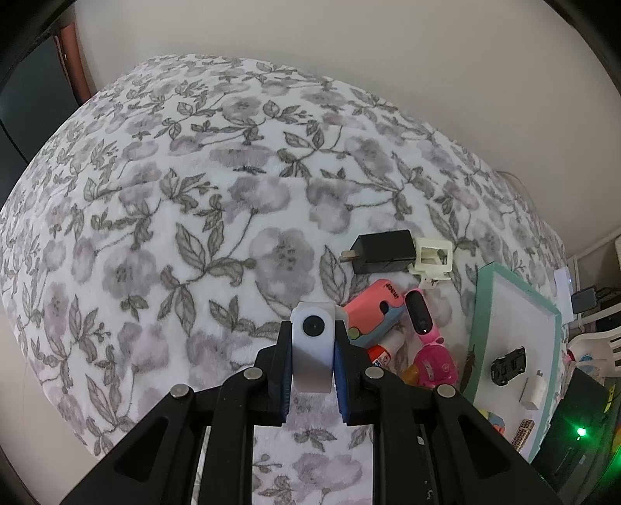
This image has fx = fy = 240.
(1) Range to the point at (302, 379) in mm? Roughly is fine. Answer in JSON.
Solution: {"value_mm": 105}
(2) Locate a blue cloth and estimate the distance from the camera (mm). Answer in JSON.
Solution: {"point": null, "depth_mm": null}
